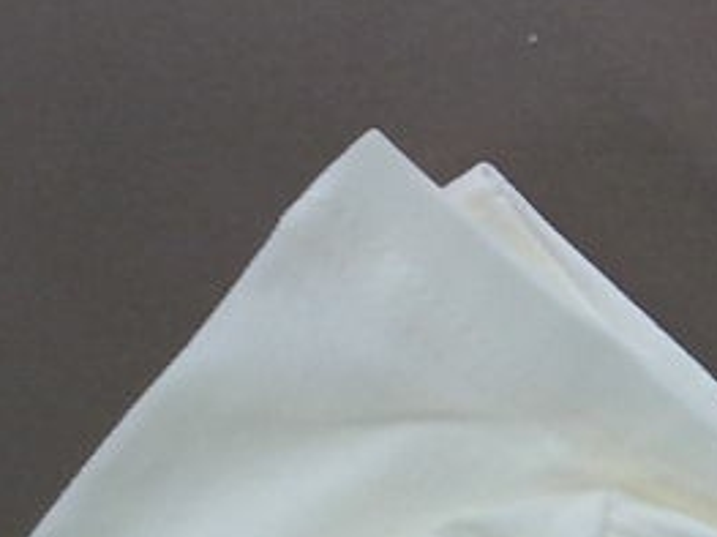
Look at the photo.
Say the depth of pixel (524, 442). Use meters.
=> ~0.204 meters.
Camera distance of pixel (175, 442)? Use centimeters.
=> ~21.5 centimeters.
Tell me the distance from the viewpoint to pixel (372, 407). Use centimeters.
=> ~20.8 centimeters.
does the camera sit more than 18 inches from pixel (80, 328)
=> Nope.
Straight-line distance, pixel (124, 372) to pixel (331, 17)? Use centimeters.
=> ~7.2 centimeters.
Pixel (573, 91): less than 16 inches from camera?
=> Yep.
